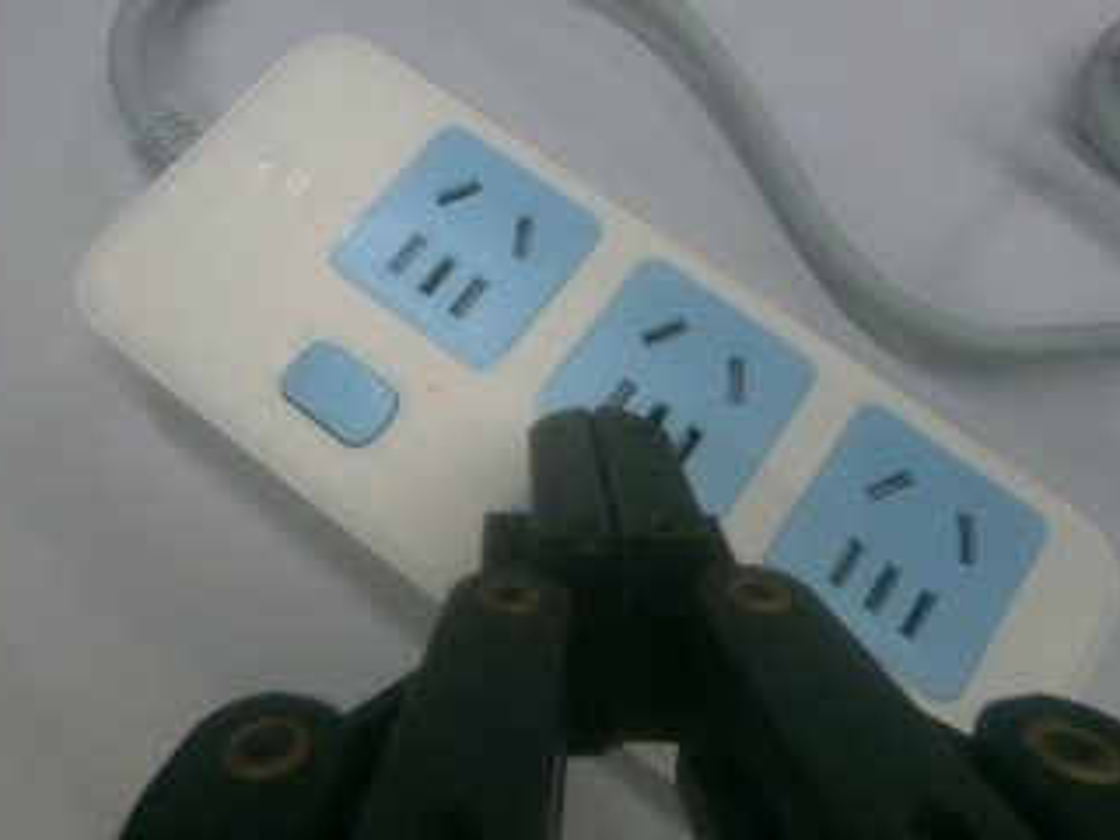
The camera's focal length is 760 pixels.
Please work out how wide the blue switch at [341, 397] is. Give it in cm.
1.1 centimeters
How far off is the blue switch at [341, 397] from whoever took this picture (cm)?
12.0 centimeters
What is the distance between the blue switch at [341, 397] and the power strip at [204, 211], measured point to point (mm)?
41 millimeters
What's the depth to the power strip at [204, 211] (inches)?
5.1 inches
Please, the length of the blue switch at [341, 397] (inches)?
0.7 inches
